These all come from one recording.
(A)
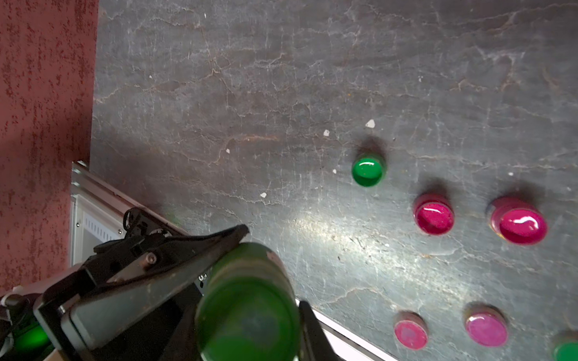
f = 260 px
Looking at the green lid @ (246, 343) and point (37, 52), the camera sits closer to the green lid @ (246, 343).
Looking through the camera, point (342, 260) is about 34 centimeters away.
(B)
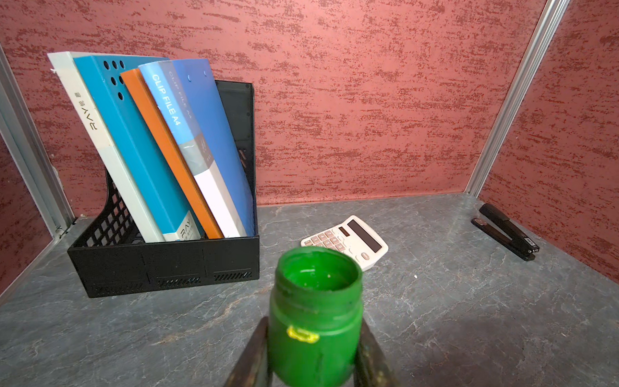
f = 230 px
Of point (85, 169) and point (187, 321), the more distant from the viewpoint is point (85, 169).
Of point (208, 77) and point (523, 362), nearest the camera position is point (523, 362).
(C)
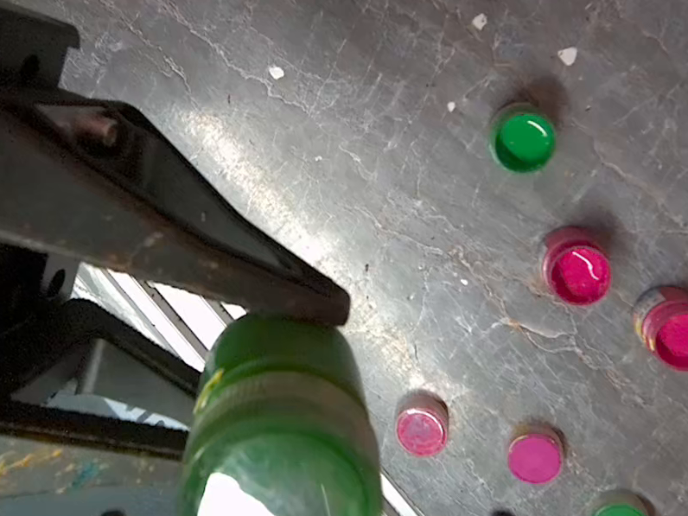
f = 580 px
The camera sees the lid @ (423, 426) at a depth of 37 centimeters.
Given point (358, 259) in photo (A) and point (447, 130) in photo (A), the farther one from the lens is point (358, 259) in photo (A).
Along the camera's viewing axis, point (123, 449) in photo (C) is 11 centimeters out.
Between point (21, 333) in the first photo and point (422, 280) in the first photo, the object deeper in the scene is point (422, 280) in the first photo.
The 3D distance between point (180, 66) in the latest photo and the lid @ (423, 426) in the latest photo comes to 25 centimeters.
